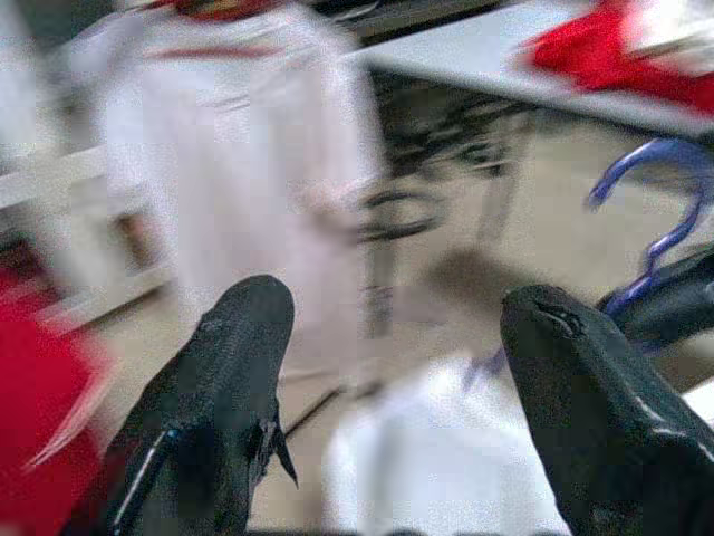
The estimated distance from the surface at (359, 364) to the surface at (666, 28) is 0.799 m.
The segment joining the surface at (324, 63) and the surface at (150, 135) has a length of 0.272 m.
The range from the camera to the surface at (666, 28) is 0.552 m.
From where the picture was taken, the surface at (150, 135) is about 0.647 m away.
The segment joining the surface at (198, 103) and the surface at (286, 139) has a length of 0.131 m.
From where the picture was taken, the surface at (519, 362) is about 0.091 m away.
